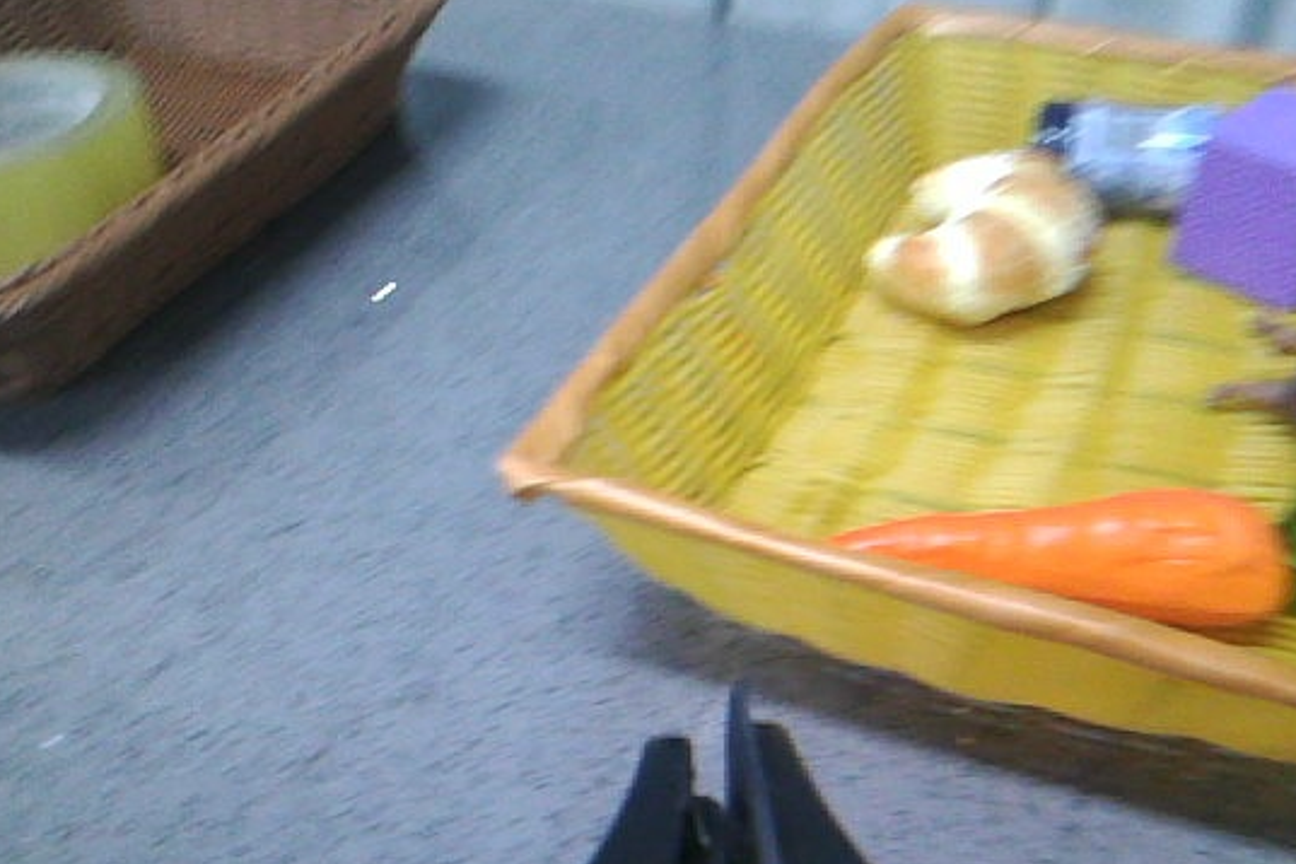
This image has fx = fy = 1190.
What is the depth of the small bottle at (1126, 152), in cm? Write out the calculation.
True span ≈ 4.6 cm
Edge pixels: (1124, 212), (1129, 103)
Span in the image = √((1129 − 1124)² + (212 − 103)²) = 109 px
Distance from the camera = focal length × true span ÷ span in the image = 1190 × 4.6 ÷ 109 = 50.2 cm
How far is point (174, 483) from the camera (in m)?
0.434
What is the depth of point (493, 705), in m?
0.358
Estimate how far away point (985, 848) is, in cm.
32.2
